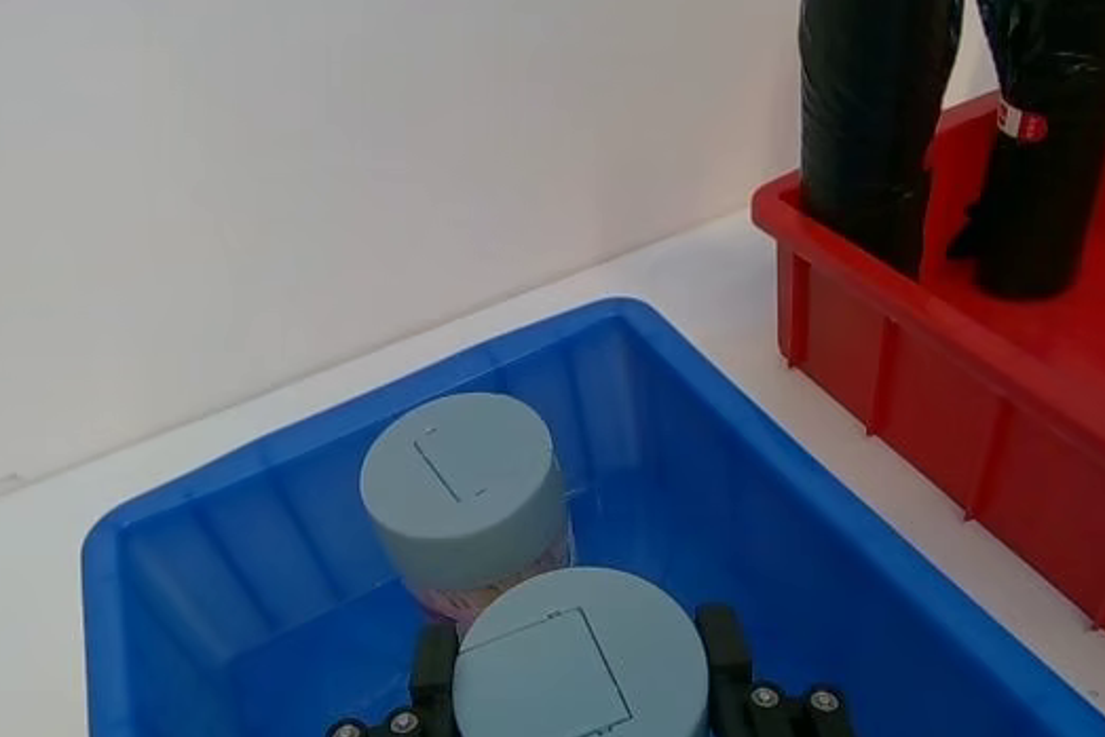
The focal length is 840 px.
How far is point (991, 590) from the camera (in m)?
0.25
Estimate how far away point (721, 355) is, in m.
0.35
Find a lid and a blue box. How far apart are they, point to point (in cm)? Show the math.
Lid: pixel (463, 482), depth ≈ 18.9 cm
Blue box: pixel (252, 619), depth ≈ 25.8 cm
Offset across the image ≈ 8.9 cm
Depth offset = 25.8 - 18.9 = 6.9 cm
Distance = sqrt(offset across the image^2 + depth offset^2) = sqrt(8.9^2 + 6.9^2) = 11.3 cm
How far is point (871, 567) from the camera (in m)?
0.18
